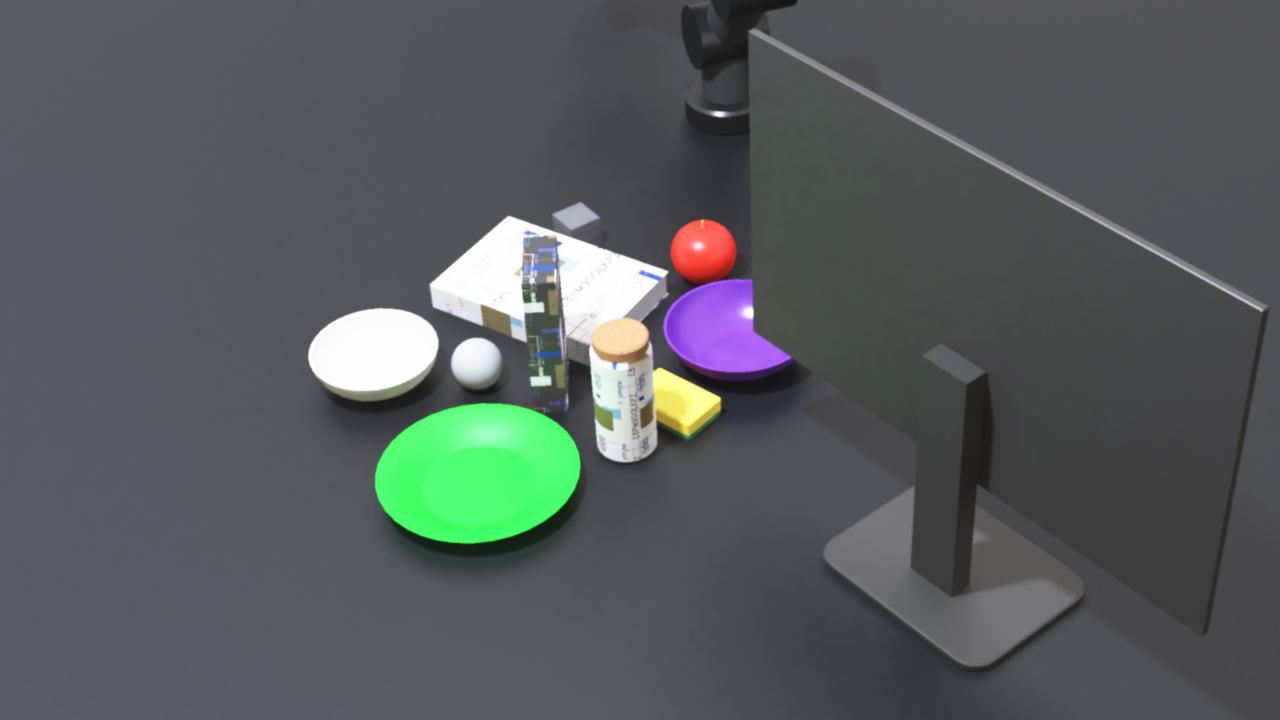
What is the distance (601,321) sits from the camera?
2.28 m

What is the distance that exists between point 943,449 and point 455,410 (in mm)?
581

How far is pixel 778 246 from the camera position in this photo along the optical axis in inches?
77.57

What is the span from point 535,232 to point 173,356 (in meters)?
0.45

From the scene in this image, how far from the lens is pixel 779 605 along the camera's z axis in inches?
77.62

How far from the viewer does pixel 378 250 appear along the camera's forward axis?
8.075 ft

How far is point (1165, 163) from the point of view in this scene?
2524 millimetres

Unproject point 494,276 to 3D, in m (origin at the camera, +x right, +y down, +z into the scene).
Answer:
(-0.170, -0.097, 2.354)

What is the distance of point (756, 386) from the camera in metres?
2.23

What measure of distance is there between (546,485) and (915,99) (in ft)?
2.84

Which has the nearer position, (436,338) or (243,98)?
(436,338)

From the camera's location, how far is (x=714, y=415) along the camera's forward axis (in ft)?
7.17

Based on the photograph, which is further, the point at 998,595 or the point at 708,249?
the point at 708,249

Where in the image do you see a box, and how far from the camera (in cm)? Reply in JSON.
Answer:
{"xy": [545, 323], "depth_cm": 213.1}

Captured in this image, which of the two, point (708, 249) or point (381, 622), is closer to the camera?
point (381, 622)

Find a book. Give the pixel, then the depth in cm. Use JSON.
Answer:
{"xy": [584, 282], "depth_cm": 233.7}

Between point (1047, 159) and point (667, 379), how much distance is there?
25.57 inches

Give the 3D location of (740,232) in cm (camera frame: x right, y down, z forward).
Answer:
(12.2, -15.5, 245.4)

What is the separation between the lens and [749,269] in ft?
7.86
